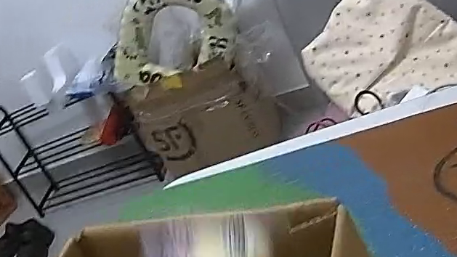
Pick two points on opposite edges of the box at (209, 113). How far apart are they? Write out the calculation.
Physical span ≈ 44.1 cm
Edge pixels: (141, 139), (263, 94)
Apparent span = √((263 − 141)² + (139 − 94)²) = 130 px
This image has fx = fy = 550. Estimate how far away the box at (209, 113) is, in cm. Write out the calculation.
Distance from the camera = focal length × physical span ÷ apparent span = 550 × 44.1 ÷ 130 = 186.6 cm
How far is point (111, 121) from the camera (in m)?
2.044
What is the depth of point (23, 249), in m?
2.027
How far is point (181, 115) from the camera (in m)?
1.785
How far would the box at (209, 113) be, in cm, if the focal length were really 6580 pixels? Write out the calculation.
Distance from the camera = focal length × physical span ÷ apparent span = 6580 × 44.1 ÷ 130 = 2232.1 cm
